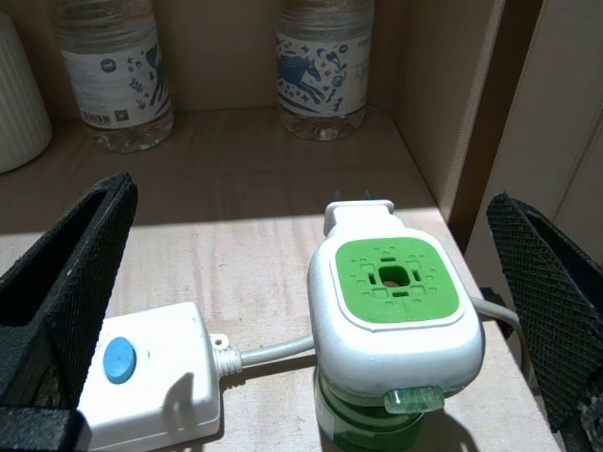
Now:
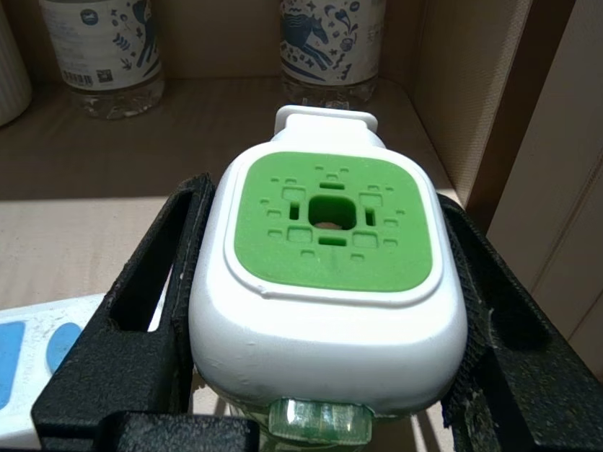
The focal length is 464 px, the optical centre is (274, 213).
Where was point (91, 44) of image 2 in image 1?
[110, 88]
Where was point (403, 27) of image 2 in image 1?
[387, 61]
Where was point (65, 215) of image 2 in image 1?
hidden
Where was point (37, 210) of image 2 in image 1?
hidden
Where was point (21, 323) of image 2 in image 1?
hidden
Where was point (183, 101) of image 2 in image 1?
[191, 133]
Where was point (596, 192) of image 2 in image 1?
[576, 197]
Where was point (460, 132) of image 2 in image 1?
[440, 156]
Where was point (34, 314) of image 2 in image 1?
hidden
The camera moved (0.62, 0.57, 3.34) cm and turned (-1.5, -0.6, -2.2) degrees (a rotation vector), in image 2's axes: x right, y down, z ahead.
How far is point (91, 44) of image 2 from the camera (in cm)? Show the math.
In image 1: (110, 88)
Lens distortion: small
Without the rotation = (110, 88) rotated by (1.5, 0.6, 2.2) degrees = (119, 69)
Parallax in x = 119 - 91 = 28 px
Pixels from centre = 119 - 274 = -155 px
Depth = (focal length × move right - pixels from centre × move ahead) / parallax = (464 × 0.62 - (-155) × 3.34) / 28 = (287.68 - (-517.7)) / 28 = 805.38 / 28 = 28.8 cm
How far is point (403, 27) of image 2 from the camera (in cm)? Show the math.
In image 1: (387, 61)
Lens distortion: small
Without the rotation = (387, 61) rotated by (1.5, 0.6, 2.2) degrees = (399, 52)
Parallax in y = 52 - 27 = 25 px
Pixels from centre = 52 - 213 = -161 px
Depth = (focal length × move down - pixels from centre × move ahead) / parallax = (464 × 0.57 - (-161) × 3.34) / 25 = (264.48 - (-537.74)) / 25 = 802.22 / 25 = 32.1 cm
